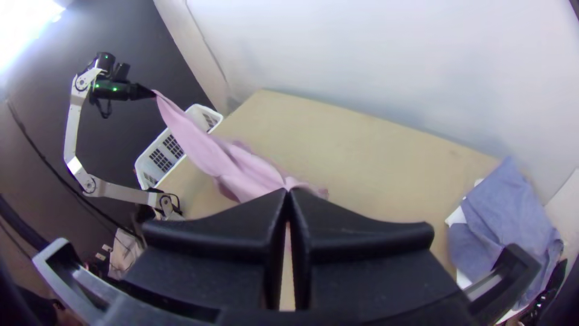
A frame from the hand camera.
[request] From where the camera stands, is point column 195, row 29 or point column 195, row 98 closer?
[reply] point column 195, row 29
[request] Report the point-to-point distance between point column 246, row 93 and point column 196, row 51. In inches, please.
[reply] 20.7
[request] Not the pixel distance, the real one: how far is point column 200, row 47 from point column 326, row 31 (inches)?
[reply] 38.4
